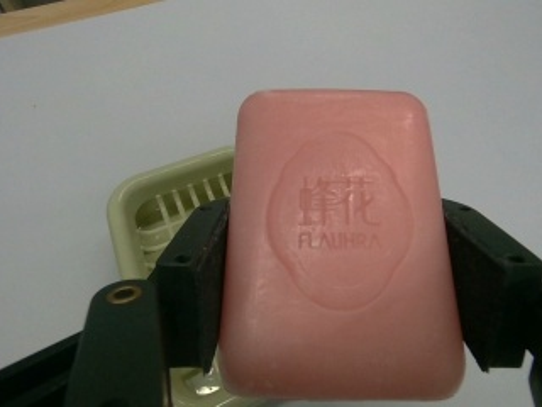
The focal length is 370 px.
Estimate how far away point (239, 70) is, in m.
0.283
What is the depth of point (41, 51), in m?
0.284
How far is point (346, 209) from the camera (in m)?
0.073
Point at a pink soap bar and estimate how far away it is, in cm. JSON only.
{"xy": [342, 329], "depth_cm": 6.7}
